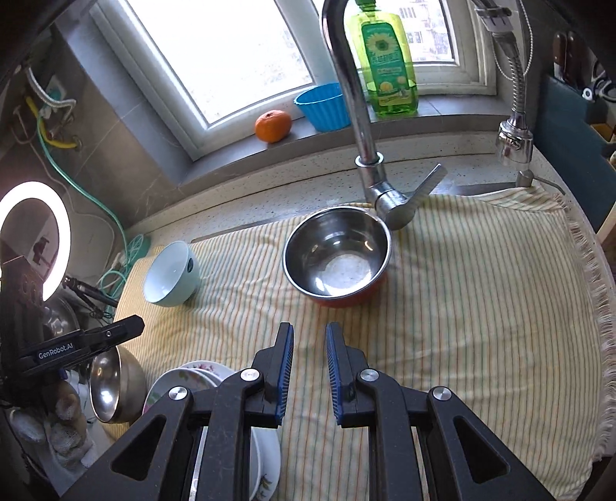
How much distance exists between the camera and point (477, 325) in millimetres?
195

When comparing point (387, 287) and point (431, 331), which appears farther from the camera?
point (387, 287)

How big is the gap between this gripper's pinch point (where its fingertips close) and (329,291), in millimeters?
134

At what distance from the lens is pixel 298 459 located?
186 millimetres

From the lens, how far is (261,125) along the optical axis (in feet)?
1.265

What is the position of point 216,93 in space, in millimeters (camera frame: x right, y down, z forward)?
(-224, -419, 425)

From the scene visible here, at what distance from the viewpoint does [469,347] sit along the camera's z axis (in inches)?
7.41

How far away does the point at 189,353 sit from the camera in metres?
0.298

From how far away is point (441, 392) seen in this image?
0.065m

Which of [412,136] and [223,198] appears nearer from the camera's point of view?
[412,136]

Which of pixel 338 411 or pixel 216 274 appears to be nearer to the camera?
pixel 338 411

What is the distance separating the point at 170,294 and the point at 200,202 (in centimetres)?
31.4

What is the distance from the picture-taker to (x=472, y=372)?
0.574ft

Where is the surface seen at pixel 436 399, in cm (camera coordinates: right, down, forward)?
(4.2, 4.3, 6.2)

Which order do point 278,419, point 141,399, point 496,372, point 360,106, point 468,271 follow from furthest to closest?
point 141,399 > point 468,271 > point 360,106 > point 496,372 > point 278,419

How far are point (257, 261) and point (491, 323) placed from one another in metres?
0.313

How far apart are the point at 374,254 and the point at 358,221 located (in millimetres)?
41

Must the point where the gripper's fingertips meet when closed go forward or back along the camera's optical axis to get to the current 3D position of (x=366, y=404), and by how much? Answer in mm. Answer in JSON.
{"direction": "back", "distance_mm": 60}

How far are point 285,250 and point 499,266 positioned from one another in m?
0.248

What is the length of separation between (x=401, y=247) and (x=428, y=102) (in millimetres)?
340

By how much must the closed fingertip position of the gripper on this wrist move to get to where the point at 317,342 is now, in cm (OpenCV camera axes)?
(0.7, 4.3, 11.8)

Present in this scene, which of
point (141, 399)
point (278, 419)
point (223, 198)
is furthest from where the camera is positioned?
point (223, 198)

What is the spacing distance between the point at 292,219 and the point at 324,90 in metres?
0.285

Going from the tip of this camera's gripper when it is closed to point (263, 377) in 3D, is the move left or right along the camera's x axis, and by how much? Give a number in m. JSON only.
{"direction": "left", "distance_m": 0.017}

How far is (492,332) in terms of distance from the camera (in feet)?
0.602

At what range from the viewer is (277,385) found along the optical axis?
0.073 metres

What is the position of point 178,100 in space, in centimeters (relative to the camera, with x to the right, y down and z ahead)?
(-31.7, -40.4, 40.1)
